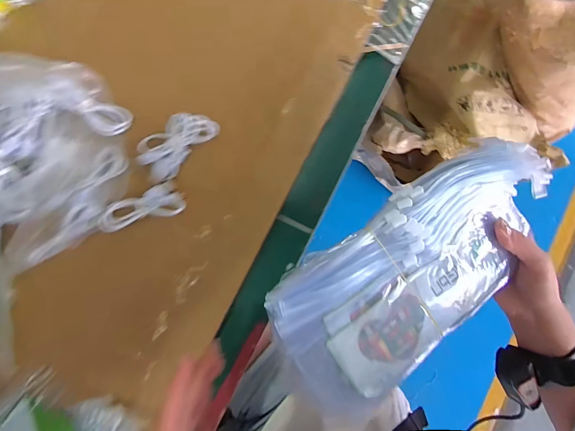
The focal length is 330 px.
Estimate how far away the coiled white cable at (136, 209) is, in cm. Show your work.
Endpoints: (97, 221), (182, 195)
Real span ≈ 8.7 cm
Span in the image = √((182 - 97)² + (221 - 195)²) = 89 px
Distance from the camera = focal length · real span / span in the image = 330 · 8.7 / 89 = 32.3 cm
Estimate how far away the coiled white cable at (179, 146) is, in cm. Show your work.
Endpoints: (213, 120), (151, 181)
Real span ≈ 8.4 cm
Span in the image = √((213 - 151)² + (181 - 120)²) = 87 px
Distance from the camera = focal length · real span / span in the image = 330 · 8.4 / 87 = 31.9 cm
